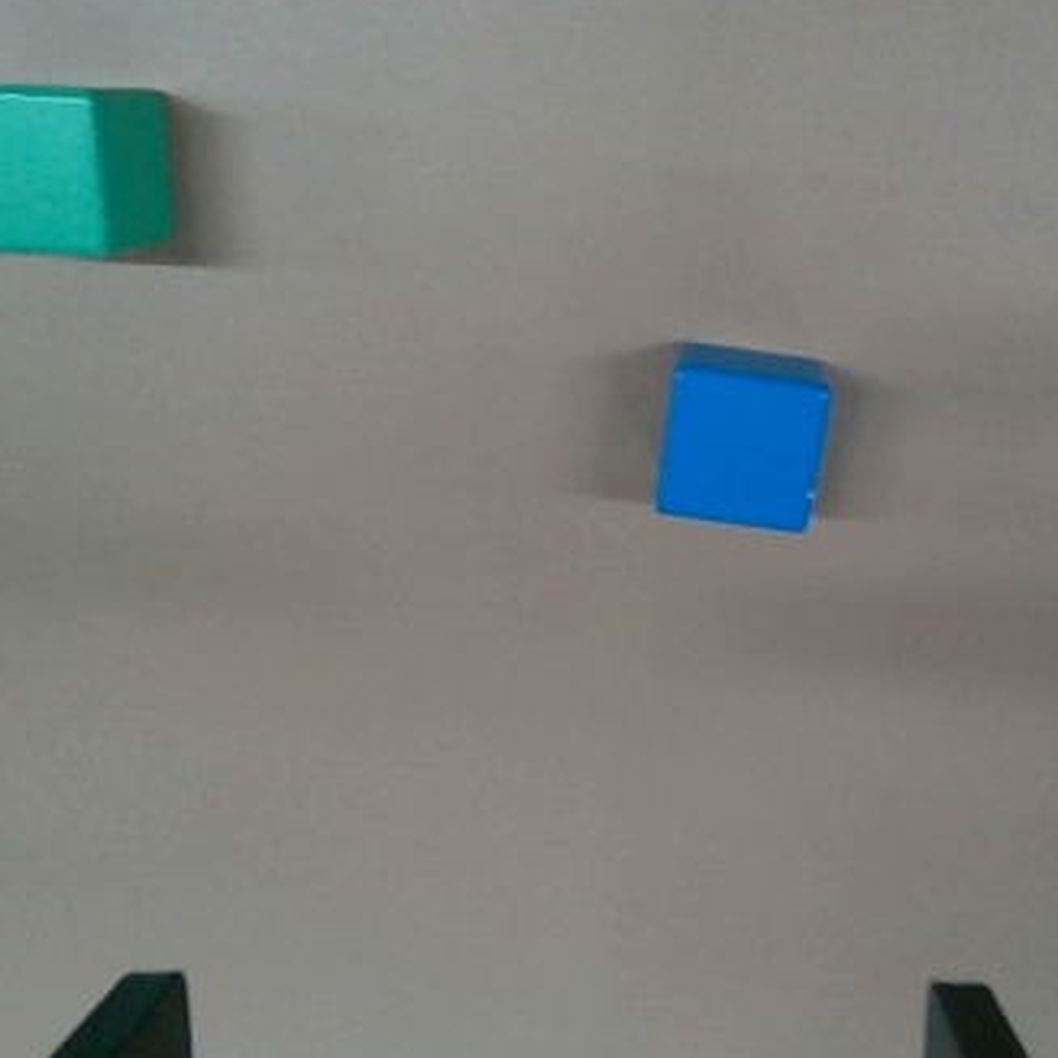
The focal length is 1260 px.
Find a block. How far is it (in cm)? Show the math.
Location: (59, 169)
Edges: (56, 88), (56, 253)
Span in pixels = 253 − 88 = 165 px
True span ≈ 4.8 cm
Depth = focal length × true span / span in pixels = 1260 × 4.8 / 165 = 36.7 cm
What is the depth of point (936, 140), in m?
0.406
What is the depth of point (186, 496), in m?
0.462
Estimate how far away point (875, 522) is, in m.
0.451
